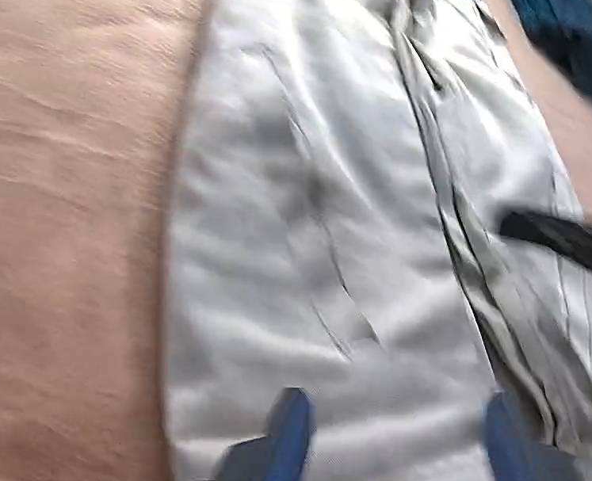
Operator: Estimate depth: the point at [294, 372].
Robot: The depth is 18.0 cm.
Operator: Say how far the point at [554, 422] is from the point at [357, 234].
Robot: 15.3 cm
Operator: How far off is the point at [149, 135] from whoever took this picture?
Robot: I'd say 24.4 cm.
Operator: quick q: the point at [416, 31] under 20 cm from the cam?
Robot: no
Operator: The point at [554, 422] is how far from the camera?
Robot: It's about 22.9 cm away.
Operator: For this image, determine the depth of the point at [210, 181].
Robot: Its depth is about 21.2 cm.
